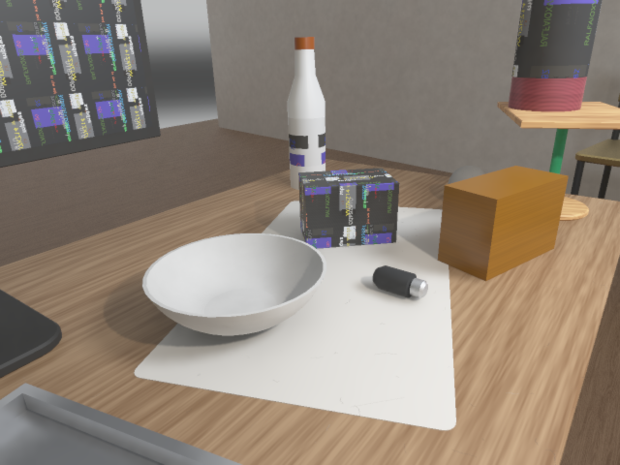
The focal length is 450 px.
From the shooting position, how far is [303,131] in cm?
70.4

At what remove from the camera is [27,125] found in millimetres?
381

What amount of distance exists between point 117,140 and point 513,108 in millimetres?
492

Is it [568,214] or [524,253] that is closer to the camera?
[524,253]

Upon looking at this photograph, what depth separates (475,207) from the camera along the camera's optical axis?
432 millimetres

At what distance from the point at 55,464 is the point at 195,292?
7.26 inches

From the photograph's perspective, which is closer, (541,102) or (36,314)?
(36,314)

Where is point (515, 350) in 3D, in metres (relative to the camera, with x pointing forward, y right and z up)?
(0.344, 0.157, -0.090)

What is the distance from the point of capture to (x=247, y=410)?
293 millimetres

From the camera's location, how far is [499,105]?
0.67 m

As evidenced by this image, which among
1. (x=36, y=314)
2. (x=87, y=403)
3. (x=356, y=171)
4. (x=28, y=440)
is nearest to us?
(x=28, y=440)

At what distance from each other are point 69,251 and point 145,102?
0.679ft

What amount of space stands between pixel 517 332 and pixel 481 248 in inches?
3.85

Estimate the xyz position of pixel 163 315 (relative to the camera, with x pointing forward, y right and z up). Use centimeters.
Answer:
(40.1, -13.0, -7.4)

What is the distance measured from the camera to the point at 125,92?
1.467 feet

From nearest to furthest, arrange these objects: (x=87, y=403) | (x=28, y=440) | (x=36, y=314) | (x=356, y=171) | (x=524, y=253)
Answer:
(x=28, y=440), (x=87, y=403), (x=36, y=314), (x=524, y=253), (x=356, y=171)

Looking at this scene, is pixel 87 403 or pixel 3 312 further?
pixel 3 312

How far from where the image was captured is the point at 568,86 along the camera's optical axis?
1.826 feet

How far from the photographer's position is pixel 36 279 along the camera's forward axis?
0.47 meters

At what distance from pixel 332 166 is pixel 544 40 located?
42.9cm

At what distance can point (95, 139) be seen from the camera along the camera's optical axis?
1.418 feet

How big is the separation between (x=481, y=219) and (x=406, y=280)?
3.84 inches

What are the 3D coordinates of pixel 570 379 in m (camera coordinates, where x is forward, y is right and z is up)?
(0.313, 0.180, -0.102)
